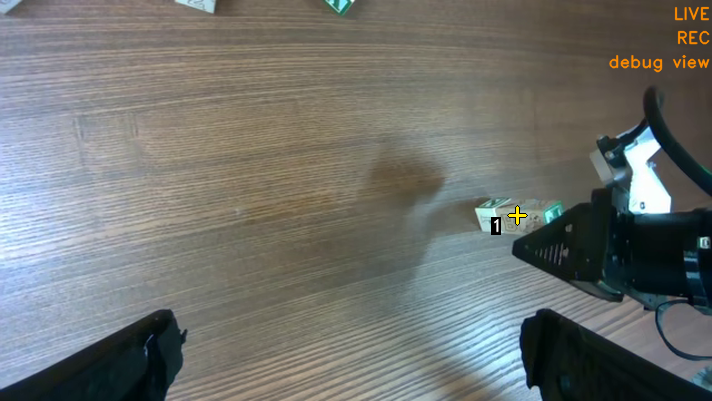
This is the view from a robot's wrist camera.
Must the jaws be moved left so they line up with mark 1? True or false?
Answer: false
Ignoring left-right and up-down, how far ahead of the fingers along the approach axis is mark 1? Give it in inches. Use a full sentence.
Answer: In the pointing direction, the distance still to close between the jaws and mark 1 is 9.9 inches.
